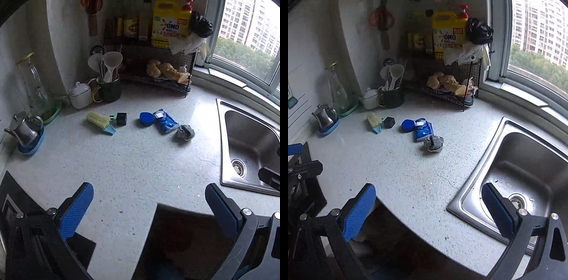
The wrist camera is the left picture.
- What's the distance between the spot at pixel (x=205, y=113) and the scrub brush at (x=100, y=122)? Roughly is fine.
- It comes to 34 centimetres.
- Say the depth of the round blue lid at (x=146, y=118). Roughly is fine.
- That's 36 centimetres.
- What distance separates the blue-and-white wrapper at (x=165, y=121) from the camera? Roughly is fine.
- The camera is 36 centimetres from the blue-and-white wrapper at (x=165, y=121).
- how far apart the crumpled grey wad at (x=185, y=132) and the speckled countertop at (x=137, y=168)
Roughly is fine.
- I get 15 centimetres.
- Compared with the spot at pixel (x=205, y=113), is the small black cube at (x=120, y=118) closer to the camera? Write 1 for yes and 0 for no.
- 1
